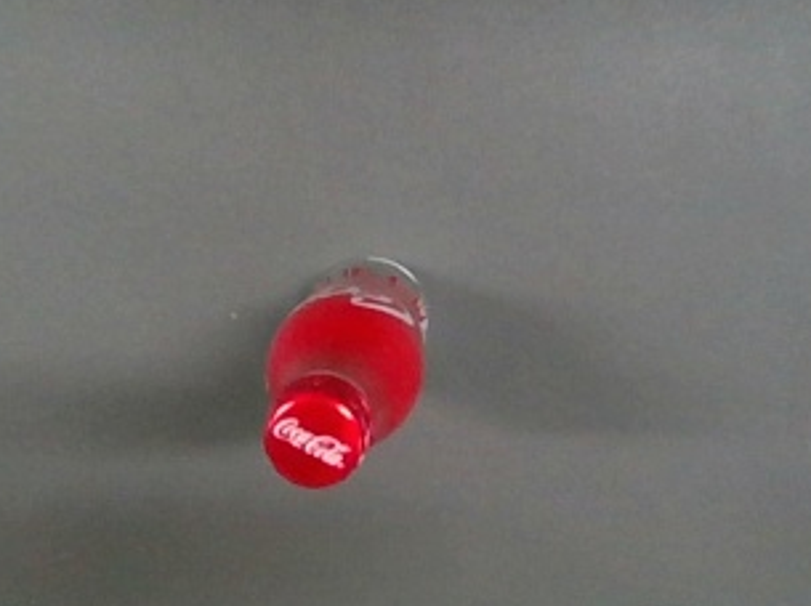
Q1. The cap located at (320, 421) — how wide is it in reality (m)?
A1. 0.029 metres

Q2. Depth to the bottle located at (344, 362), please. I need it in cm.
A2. 29.5 centimetres

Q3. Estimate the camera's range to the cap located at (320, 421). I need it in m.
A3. 0.266 metres

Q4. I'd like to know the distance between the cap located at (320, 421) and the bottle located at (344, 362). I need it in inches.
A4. 1.3 inches

